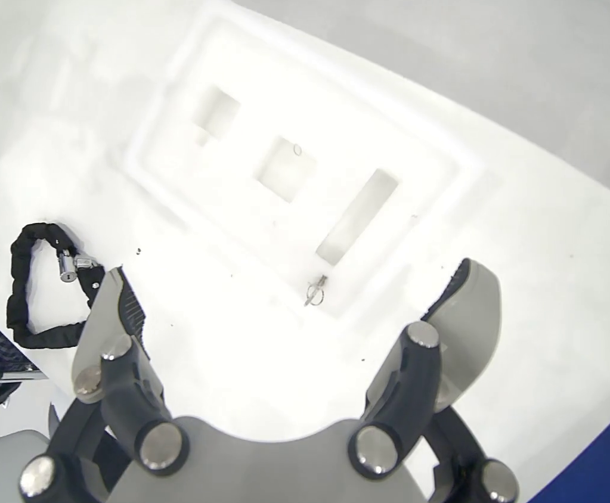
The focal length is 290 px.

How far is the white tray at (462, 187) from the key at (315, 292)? 16.0 centimeters
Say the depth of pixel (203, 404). 36.3 centimeters
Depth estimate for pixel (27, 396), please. 88.5 centimeters
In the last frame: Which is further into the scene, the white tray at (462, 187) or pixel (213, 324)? pixel (213, 324)
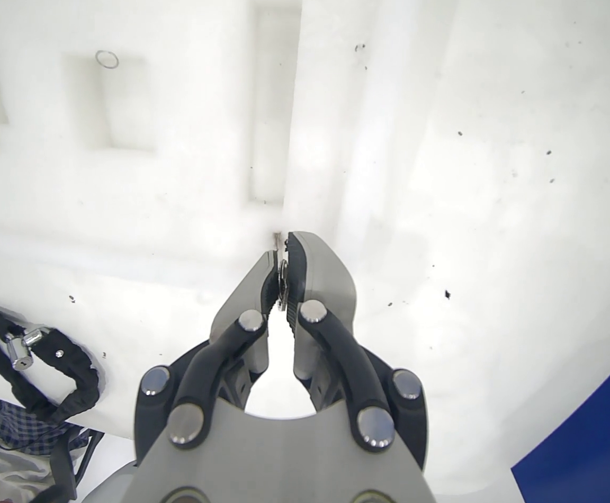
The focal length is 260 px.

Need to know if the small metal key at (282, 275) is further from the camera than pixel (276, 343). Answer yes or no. no
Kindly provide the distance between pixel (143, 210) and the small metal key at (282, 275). 13.5 centimeters
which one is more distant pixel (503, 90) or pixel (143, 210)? pixel (143, 210)
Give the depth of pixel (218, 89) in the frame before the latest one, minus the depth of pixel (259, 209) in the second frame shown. 9.6 centimeters
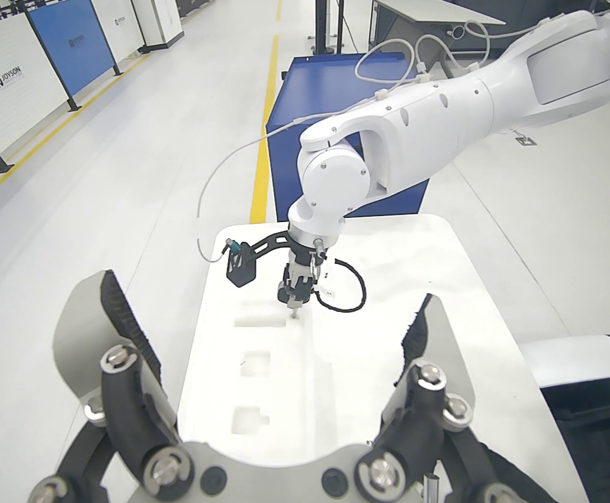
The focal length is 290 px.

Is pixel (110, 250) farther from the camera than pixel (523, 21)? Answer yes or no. no
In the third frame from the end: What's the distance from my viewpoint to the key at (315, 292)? 27.9 centimeters
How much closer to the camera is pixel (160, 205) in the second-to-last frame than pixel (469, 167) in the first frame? 6.6 centimeters
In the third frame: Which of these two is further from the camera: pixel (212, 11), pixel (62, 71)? pixel (212, 11)
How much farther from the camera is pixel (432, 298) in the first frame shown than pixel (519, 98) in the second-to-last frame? 15.6 centimeters
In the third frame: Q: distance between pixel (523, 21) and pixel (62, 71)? 551.3 centimeters
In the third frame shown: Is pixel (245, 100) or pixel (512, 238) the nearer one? pixel (512, 238)
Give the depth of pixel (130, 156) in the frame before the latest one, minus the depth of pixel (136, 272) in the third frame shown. -131.1 centimeters
